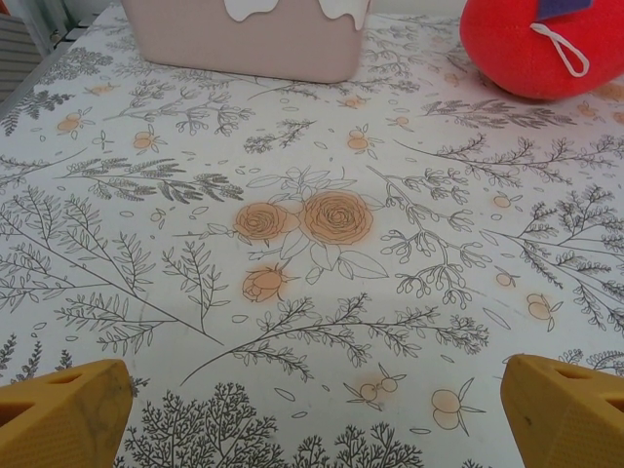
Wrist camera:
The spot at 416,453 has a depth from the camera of 140 millimeters.
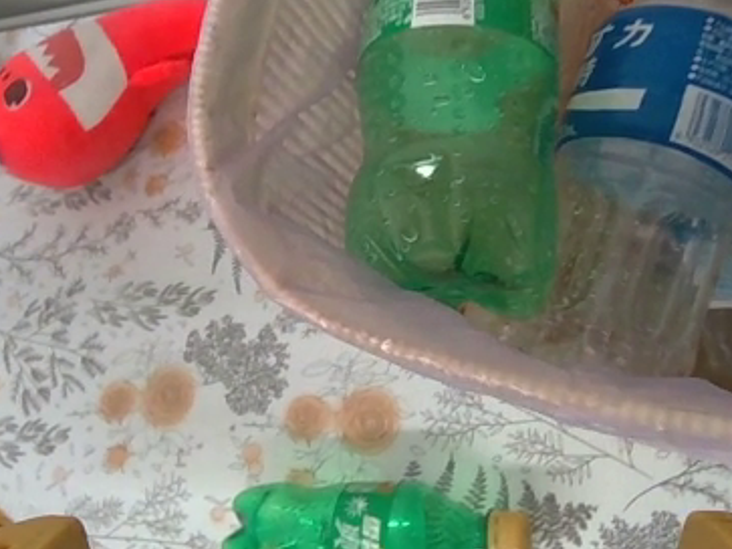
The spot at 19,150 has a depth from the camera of 549 millimeters.
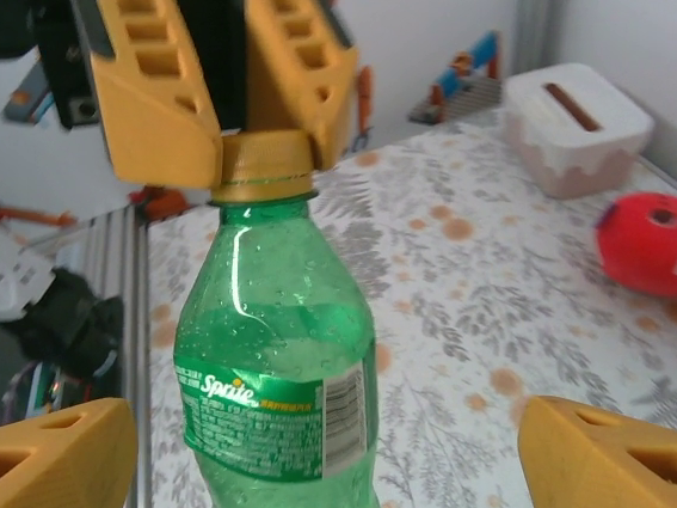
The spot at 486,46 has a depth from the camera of 808 millimeters.
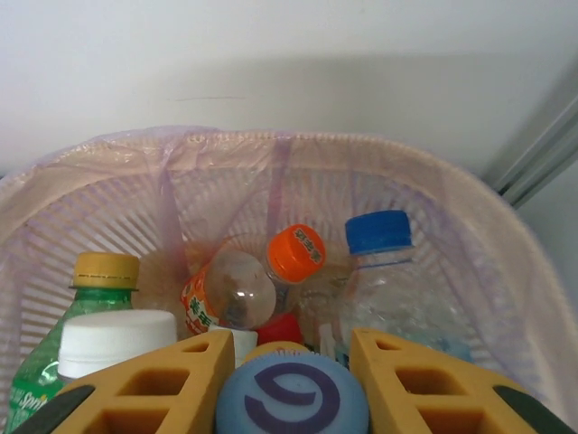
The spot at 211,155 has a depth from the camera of 172 millimeters.
